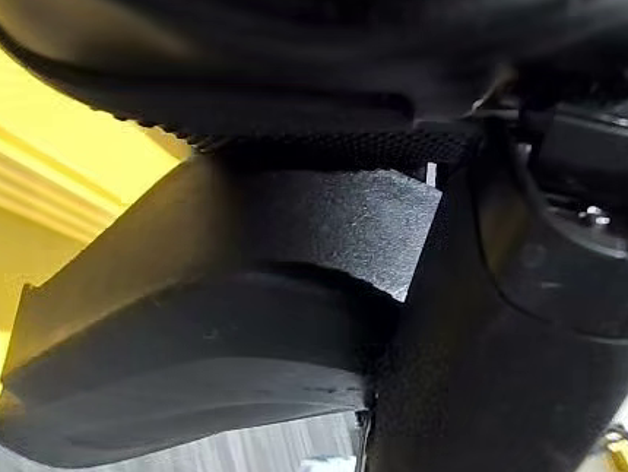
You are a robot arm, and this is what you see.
Give me the range from the camera to the surface at x=405, y=368.

82 millimetres

Which is farther from the spot the photo was taken from, the surface at x=414, y=51 or the surface at x=438, y=469?

the surface at x=438, y=469

Which is at less depth: the surface at x=97, y=377 or the surface at x=624, y=329?

the surface at x=624, y=329

Estimate the real-world distance between the surface at x=414, y=51 and the surface at x=387, y=219.

52 millimetres

What is the distance between the camera and the surface at x=64, y=177?

363 millimetres

